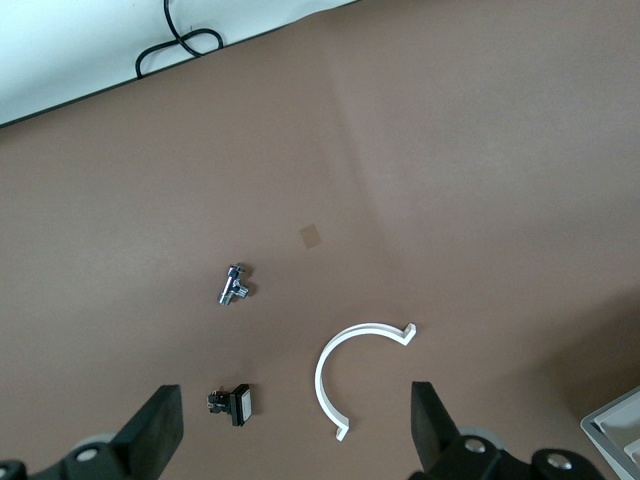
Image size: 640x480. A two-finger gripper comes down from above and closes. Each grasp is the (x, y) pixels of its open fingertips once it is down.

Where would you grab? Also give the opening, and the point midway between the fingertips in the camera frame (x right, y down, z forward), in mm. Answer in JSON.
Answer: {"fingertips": [[318, 342], [336, 354]], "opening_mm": 30, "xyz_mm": [6, 150, 558]}

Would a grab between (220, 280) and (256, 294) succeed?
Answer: Yes

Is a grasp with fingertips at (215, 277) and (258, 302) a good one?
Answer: Yes

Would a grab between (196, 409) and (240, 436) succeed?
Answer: No

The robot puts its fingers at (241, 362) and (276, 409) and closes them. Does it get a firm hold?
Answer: No

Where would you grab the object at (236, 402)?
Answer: [[215, 381], [252, 426]]

